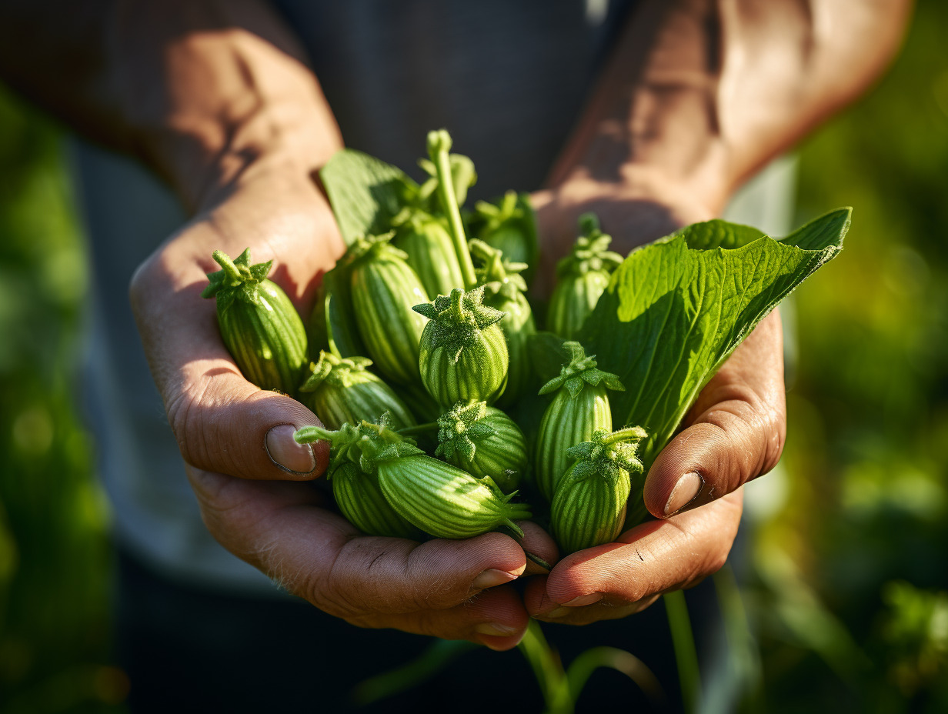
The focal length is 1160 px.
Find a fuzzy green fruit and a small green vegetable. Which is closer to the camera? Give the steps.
Fuzzy green fruit: pixel (512, 309), depth ≈ 34.6 cm
Small green vegetable: pixel (425, 482), depth ≈ 30.1 cm
Comparison: 30.1 < 34.6
Answer: small green vegetable
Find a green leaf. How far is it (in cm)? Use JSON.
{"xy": [694, 311], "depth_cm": 33.3}
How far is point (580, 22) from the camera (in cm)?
44.8
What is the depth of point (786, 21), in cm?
45.3
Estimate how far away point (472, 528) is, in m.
0.303
